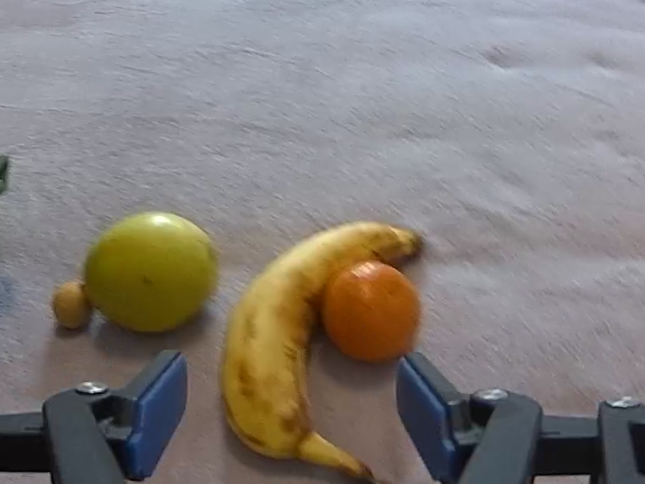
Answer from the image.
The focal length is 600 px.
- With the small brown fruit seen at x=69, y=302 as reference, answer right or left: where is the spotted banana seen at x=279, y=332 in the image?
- Right.
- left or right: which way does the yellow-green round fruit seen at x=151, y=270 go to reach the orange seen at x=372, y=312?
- Right.
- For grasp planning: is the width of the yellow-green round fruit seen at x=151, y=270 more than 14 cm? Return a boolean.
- False
